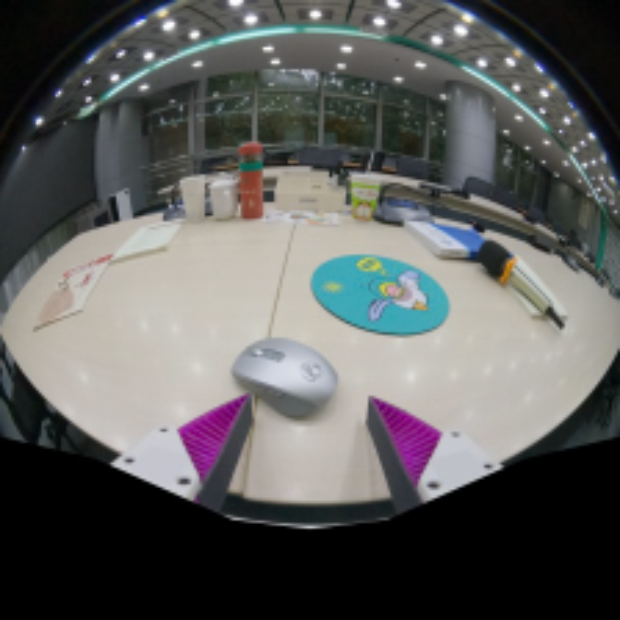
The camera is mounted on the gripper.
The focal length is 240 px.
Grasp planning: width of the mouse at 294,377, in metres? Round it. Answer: roughly 0.06 metres
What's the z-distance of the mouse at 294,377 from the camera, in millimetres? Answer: roughly 189 millimetres
